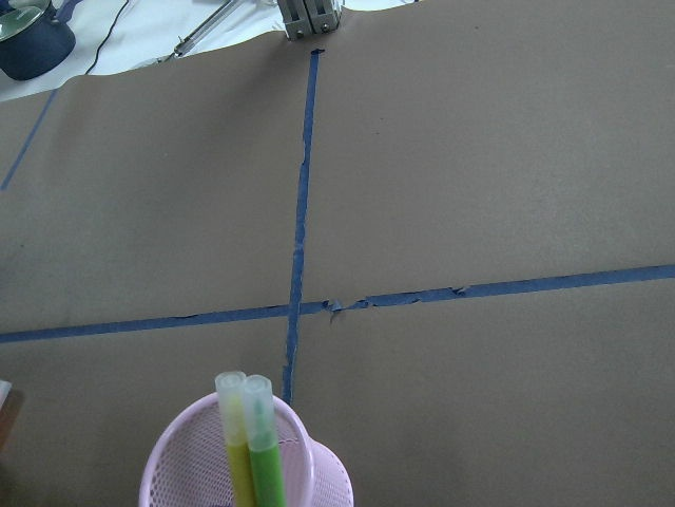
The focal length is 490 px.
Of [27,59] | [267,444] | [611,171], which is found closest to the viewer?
[267,444]

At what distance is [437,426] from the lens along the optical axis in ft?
1.04

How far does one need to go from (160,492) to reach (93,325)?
242mm

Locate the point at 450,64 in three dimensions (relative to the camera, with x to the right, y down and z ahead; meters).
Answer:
(0.117, -0.195, 0.508)

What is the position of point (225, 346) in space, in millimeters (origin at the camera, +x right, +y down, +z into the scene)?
(-91, 76, 392)

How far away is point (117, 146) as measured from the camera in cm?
58.7

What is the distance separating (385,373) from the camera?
0.34m

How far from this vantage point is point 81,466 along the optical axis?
0.37m

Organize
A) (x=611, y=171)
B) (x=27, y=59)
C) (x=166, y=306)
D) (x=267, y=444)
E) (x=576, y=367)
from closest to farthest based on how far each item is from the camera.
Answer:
(x=267, y=444), (x=576, y=367), (x=611, y=171), (x=166, y=306), (x=27, y=59)

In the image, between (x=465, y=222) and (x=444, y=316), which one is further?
(x=465, y=222)

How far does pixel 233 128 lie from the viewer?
1.789 ft

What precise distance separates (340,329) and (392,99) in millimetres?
257

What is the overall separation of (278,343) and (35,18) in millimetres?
909

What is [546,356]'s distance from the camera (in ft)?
1.06

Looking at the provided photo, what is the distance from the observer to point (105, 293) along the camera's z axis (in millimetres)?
460

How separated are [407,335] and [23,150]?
0.58 metres

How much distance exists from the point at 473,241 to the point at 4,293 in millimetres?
464

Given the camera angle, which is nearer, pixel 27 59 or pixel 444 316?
pixel 444 316

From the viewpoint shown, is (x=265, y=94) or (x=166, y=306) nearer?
(x=166, y=306)

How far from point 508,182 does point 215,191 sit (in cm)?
28.2

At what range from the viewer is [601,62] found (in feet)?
1.49

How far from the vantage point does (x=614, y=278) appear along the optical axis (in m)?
0.34

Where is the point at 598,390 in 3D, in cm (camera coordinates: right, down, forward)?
(16.2, 8.6, 30.3)
